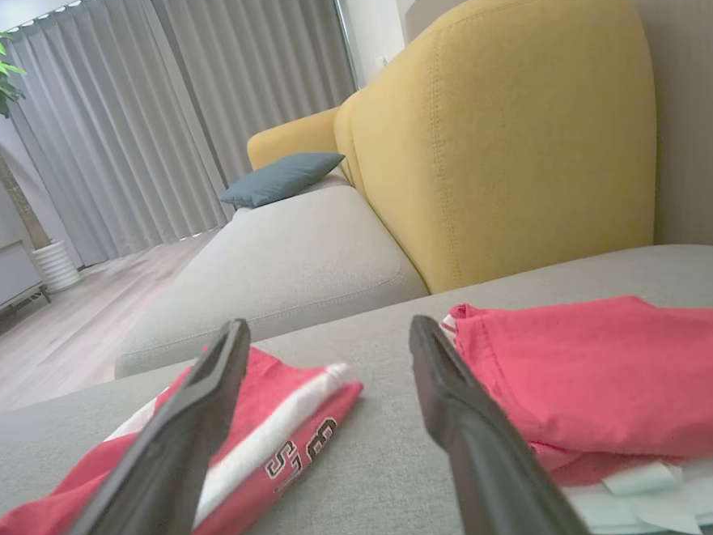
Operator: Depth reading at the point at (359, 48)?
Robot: The camera is 2.93 m from the point at (359, 48).
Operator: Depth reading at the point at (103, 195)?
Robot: The camera is 3.62 m from the point at (103, 195).
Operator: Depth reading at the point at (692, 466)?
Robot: The camera is 0.18 m from the point at (692, 466).
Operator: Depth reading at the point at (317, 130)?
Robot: The camera is 2.79 m from the point at (317, 130).
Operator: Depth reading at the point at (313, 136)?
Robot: The camera is 2.81 m from the point at (313, 136).
